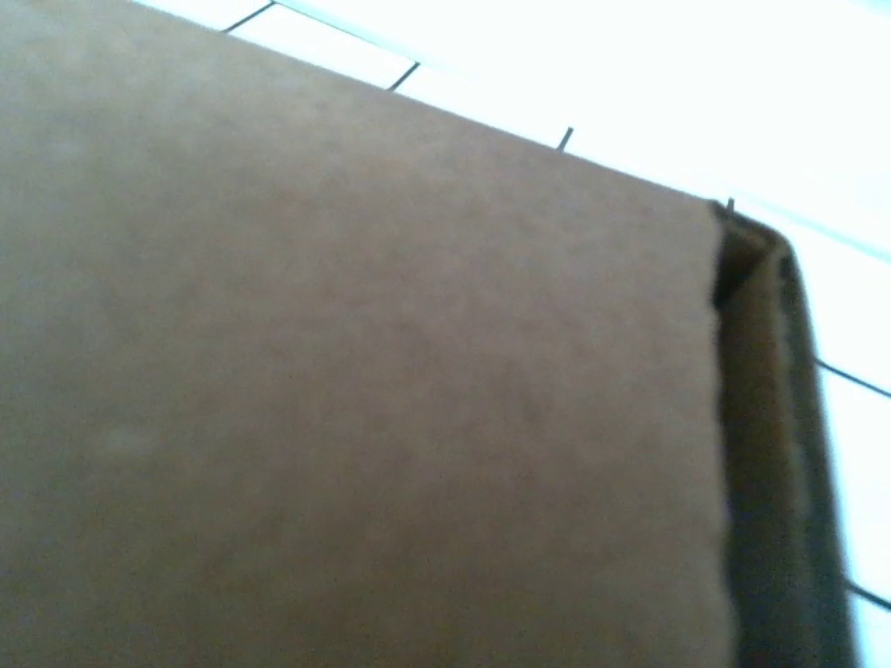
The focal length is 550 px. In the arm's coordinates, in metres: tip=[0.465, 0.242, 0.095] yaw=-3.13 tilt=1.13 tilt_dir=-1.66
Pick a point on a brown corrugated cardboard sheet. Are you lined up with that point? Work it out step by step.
Brown corrugated cardboard sheet: at (366, 383)
Spot straight below the gripper: (401, 627)
Gap right in the picture ≈ -0.016 m
Gap up in the picture ≈ 0.077 m
Picture right, in the arm's axes = (cos(yaw), sin(yaw)) = (cos(-3.13), sin(-3.13)) = (-1.000, -0.012)
Picture up, in the arm's axes = (-sin(yaw), cos(yaw)) = (0.012, -1.000)
Move = gap right * picture right + gap up * picture up = -0.016 * (-1.000, -0.012) + 0.077 * (0.012, -1.000) = (0.017, -0.077) m
Target = tip + move = (0.465, 0.242) + (0.017, -0.077) = (0.482, 0.165) m
Distance to move = sqrt(0.017^2 + (-0.077)^2) = 0.079 m
Lined up (within 0.02 m)? 0.079 >= 0.02, so no
